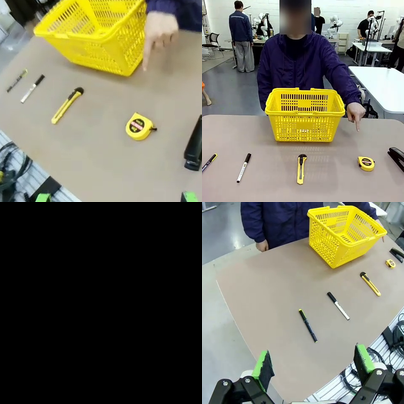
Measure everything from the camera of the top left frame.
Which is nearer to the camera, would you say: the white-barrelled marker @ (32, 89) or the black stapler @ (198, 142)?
The black stapler.
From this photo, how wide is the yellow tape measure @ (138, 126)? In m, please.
0.063 m.
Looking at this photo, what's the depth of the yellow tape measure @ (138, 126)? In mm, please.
554 mm.
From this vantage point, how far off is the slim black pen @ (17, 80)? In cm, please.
96.0 cm.
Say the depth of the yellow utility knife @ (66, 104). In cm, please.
72.0 cm.
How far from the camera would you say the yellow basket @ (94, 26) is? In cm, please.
85.2 cm.
